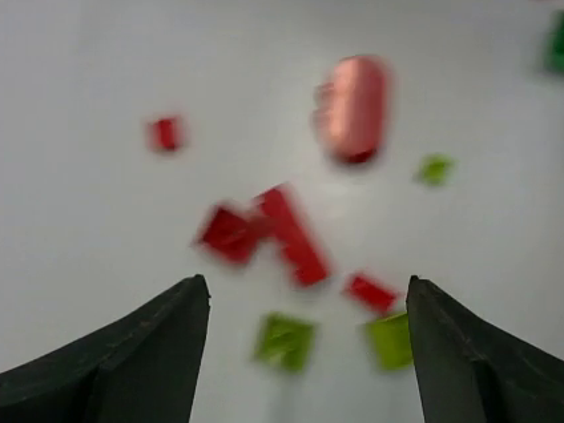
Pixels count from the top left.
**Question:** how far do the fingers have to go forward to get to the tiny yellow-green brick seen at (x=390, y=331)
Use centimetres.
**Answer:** 7.5 centimeters from the fingertips.

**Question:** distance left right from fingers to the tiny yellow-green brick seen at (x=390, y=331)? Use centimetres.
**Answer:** Just about 4.6 centimeters to the right.

